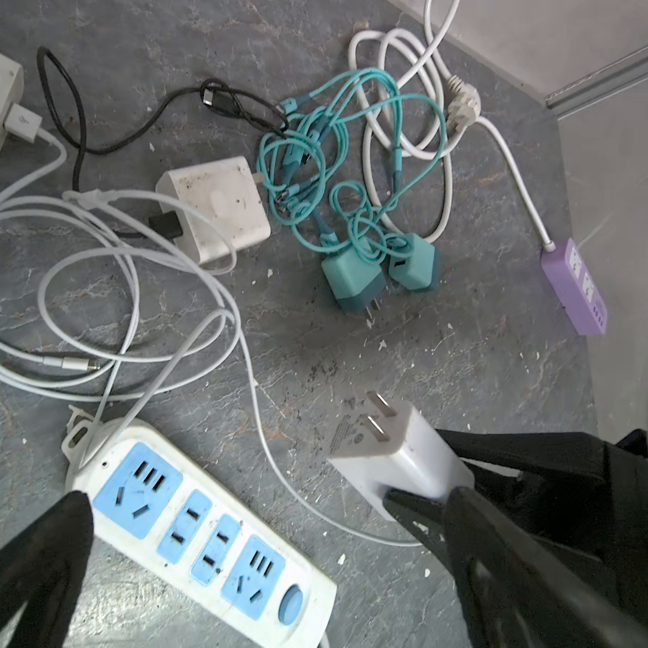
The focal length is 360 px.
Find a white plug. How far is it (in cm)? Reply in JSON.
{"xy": [398, 453], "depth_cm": 15.3}
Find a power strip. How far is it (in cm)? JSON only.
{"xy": [171, 518], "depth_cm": 19.6}
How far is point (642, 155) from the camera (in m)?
0.588
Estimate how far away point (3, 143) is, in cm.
19.6
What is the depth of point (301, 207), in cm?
28.5
